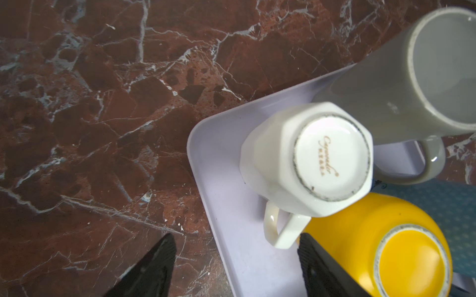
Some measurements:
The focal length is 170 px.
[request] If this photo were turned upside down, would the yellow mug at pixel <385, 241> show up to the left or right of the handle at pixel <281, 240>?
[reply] left
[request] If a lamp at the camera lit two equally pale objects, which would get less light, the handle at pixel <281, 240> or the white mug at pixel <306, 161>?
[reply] the handle
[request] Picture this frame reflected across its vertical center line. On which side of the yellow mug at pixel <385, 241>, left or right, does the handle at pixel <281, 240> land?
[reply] right
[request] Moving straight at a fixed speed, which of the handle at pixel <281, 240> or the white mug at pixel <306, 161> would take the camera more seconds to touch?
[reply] the handle
